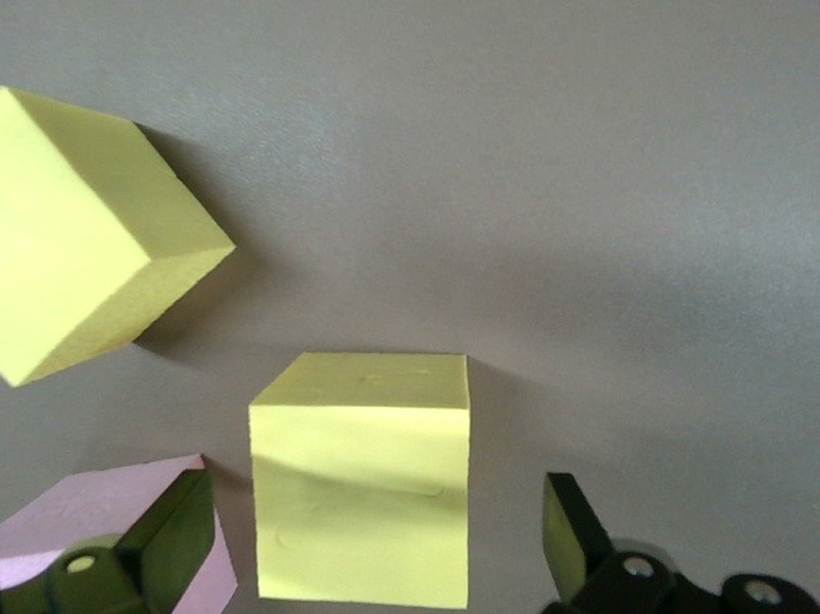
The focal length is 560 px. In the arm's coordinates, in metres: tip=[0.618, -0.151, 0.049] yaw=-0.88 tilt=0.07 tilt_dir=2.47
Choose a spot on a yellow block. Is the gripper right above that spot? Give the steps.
Yellow block: pixel (78, 238)
Going straight down, the gripper lands at: (377, 503)
Offset right in the image ≈ -0.081 m
Offset up in the image ≈ 0.080 m
Image right, in the arm's axes = (cos(yaw), sin(yaw)) = (cos(-0.88), sin(-0.88)) = (0.637, -0.771)
Image up, in the arm's axes = (-sin(yaw), cos(yaw)) = (0.771, 0.637)
Move = offset right * image right + offset up * image up = -0.081 * (0.637, -0.771) + 0.080 * (0.771, 0.637) = (0.010, 0.113) m
Goal = tip + move = (0.618, -0.151) + (0.010, 0.113) = (0.628, -0.038) m
Length of the move = sqrt(0.010^2 + 0.113^2) = 0.113 m
Lined up (within 0.02 m)? 0.113 >= 0.02, so no
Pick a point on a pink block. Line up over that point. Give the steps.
Pink block: pixel (94, 503)
Going straight down, the gripper lands at: (377, 503)
Offset right in the image ≈ -0.107 m
Offset up in the image ≈ -0.015 m
Image right, in the arm's axes = (cos(yaw), sin(yaw)) = (cos(-0.88), sin(-0.88)) = (0.637, -0.771)
Image up, in the arm's axes = (-sin(yaw), cos(yaw)) = (0.771, 0.637)
Move = offset right * image right + offset up * image up = -0.107 * (0.637, -0.771) + (-0.015) * (0.771, 0.637) = (-0.080, 0.073) m
Goal = tip + move = (0.618, -0.151) + (-0.080, 0.073) = (0.538, -0.078) m
Length of the move = sqrt((-0.080)^2 + 0.073^2) = 0.108 m
Lined up before the move (within 0.02 m)? 0.108 >= 0.02, so no
